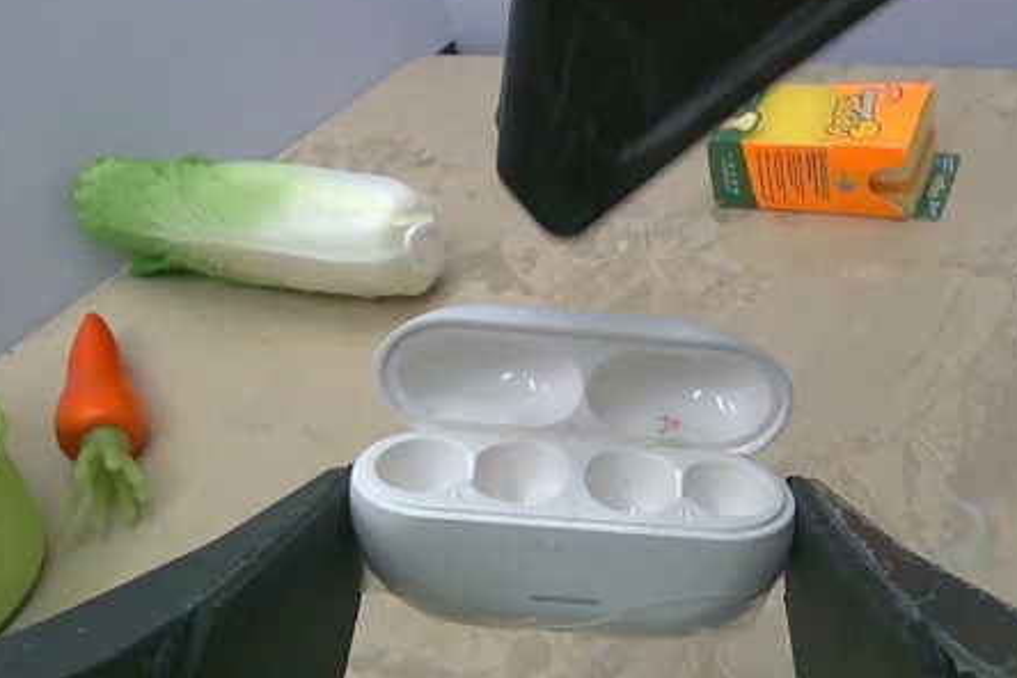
the charging case at pixel (x=571, y=486) camera distance:
13.0 cm.
the charging case at pixel (x=571, y=486) grasp width:
6.3 cm.
